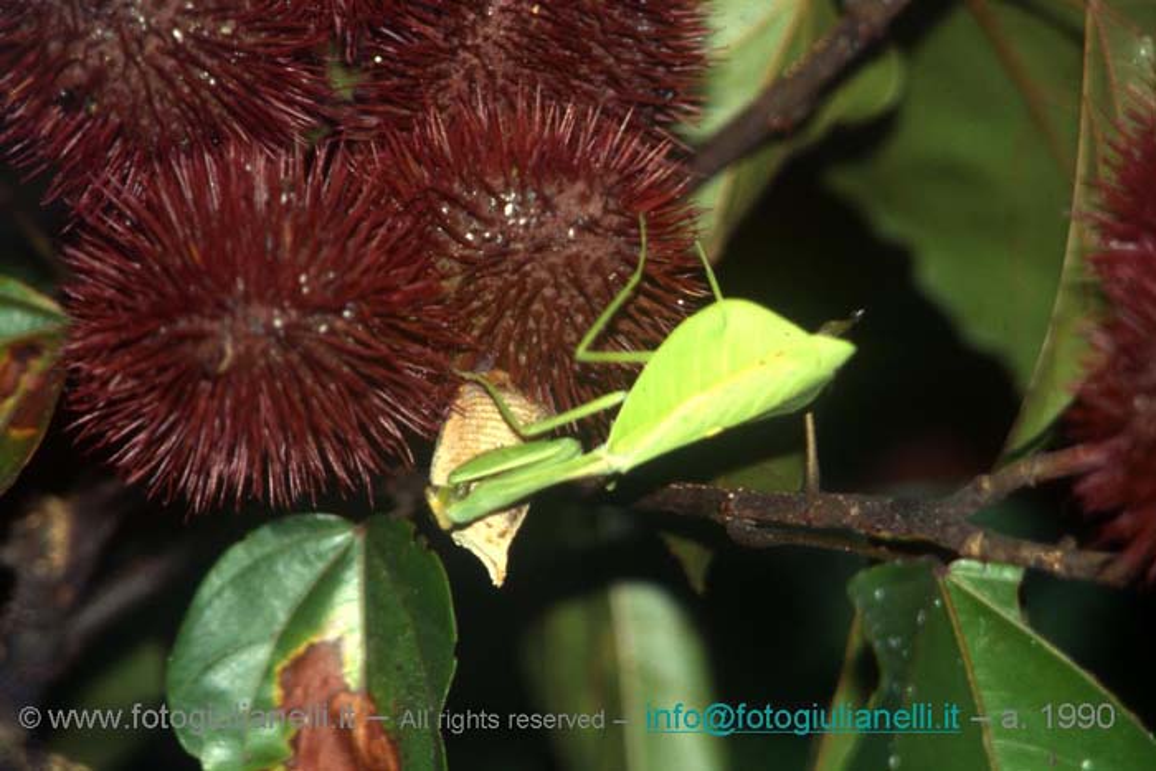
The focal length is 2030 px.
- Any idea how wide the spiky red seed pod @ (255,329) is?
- Around 4.6 cm.
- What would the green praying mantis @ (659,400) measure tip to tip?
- Around 5.2 cm.
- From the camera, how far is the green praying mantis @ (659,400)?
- Around 24.9 cm.
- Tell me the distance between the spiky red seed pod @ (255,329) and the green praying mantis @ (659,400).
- Around 5.0 cm.
